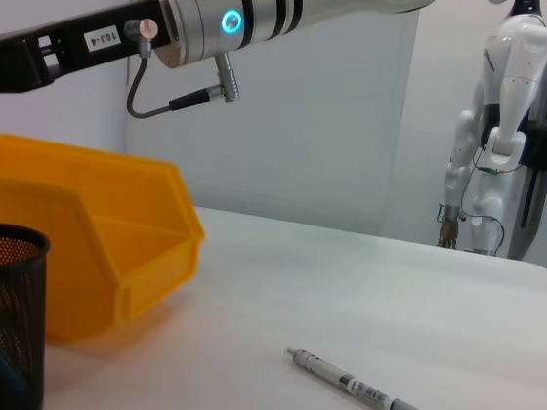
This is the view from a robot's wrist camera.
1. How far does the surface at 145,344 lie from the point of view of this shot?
44.9 cm
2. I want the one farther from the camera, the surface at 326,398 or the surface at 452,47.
the surface at 452,47
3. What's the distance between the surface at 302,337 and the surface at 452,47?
214.8 cm
